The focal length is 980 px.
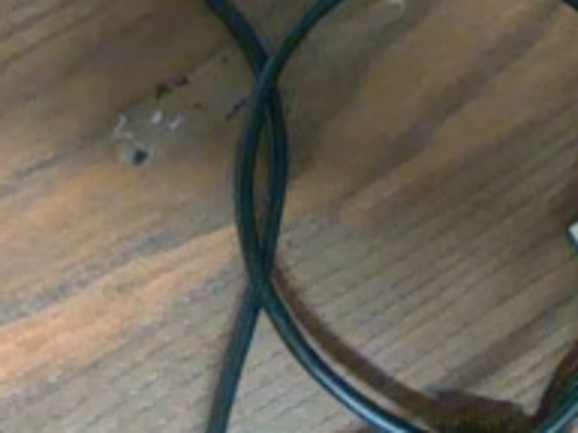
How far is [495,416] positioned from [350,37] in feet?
0.330

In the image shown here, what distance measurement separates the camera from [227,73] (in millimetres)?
249

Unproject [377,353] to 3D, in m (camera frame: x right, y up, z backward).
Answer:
(0.022, -0.033, -0.239)

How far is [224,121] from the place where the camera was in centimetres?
24.7

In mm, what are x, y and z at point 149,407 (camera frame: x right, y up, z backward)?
(-33, -45, -239)

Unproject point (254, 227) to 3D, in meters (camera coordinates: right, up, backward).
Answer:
(-0.008, -0.002, -0.241)

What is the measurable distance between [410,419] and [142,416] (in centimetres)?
6.4

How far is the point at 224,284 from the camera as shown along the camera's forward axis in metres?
0.242

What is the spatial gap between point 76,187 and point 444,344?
0.098 metres

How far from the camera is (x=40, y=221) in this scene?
0.245m

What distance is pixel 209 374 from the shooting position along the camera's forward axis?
239 mm

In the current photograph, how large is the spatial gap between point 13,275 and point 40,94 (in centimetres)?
4.6

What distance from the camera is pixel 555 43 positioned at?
247 millimetres

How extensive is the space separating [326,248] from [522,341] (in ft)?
0.173

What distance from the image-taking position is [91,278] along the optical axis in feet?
0.797

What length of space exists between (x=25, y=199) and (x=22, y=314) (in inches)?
1.10

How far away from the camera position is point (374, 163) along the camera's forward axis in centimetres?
24.5

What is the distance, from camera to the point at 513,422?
0.236 meters
